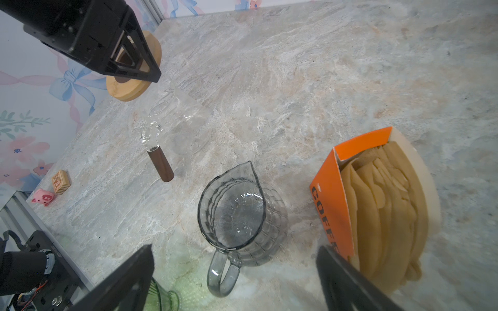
How far in the gripper's pointing direction does the coffee filters at [382, 204] lie beyond the fingertips, in cm?
=> 5.0 cm
For alignment with the orange box at [331, 204], would you move the gripper left or right?
=> right
Left/right offset of the coffee filters at [382, 204] with respect to the end effector, in cm?
=> 12.5 cm to the right
